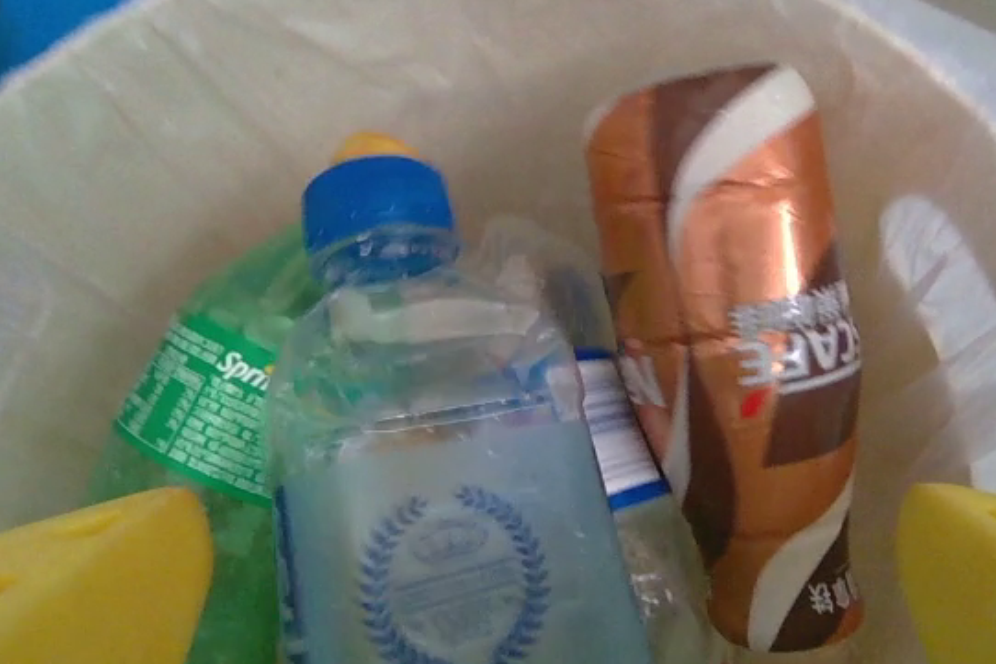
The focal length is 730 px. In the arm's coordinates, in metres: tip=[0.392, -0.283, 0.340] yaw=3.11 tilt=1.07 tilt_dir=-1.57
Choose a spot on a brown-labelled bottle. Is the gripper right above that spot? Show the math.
Brown-labelled bottle: pixel (741, 368)
Where the gripper would land: (562, 585)
Gap right in the picture ≈ 0.039 m
Gap up in the picture ≈ 0.044 m
Picture right, in the arm's axes = (cos(yaw), sin(yaw)) = (cos(3.11), sin(3.11)) = (-1.000, 0.032)
Picture up, in the arm's axes = (-sin(yaw), cos(yaw)) = (-0.032, -1.000)
Move = gap right · picture right + gap up · picture up = 0.039 · (-1.000, 0.032) + 0.044 · (-0.032, -1.000) = (-0.040, -0.043) m
New position = tip + move = (0.392, -0.283) + (-0.040, -0.043) = (0.352, -0.326) m
Length of the move = √((-0.040)² + (-0.043)²) = 0.059 m
Lined up (within 0.02 m)? 0.059 ≥ 0.02, so no
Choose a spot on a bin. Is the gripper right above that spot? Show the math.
Bin: pixel (978, 276)
Where the gripper would land: (562, 585)
Gap right in the picture ≈ 0.092 m
Gap up in the picture ≈ 0.062 m
Picture right, in the arm's axes = (cos(yaw), sin(yaw)) = (cos(3.11), sin(3.11)) = (-1.000, 0.032)
Picture up, in the arm's axes = (-sin(yaw), cos(yaw)) = (-0.032, -1.000)
Move = gap right · picture right + gap up · picture up = 0.092 · (-1.000, 0.032) + 0.062 · (-0.032, -1.000) = (-0.094, -0.059) m
New position = tip + move = (0.392, -0.283) + (-0.094, -0.059) = (0.298, -0.342) m
Length of the move = √((-0.094)² + (-0.059)²) = 0.111 m
Lined up (within 0.02 m)? 0.111 ≥ 0.02, so no
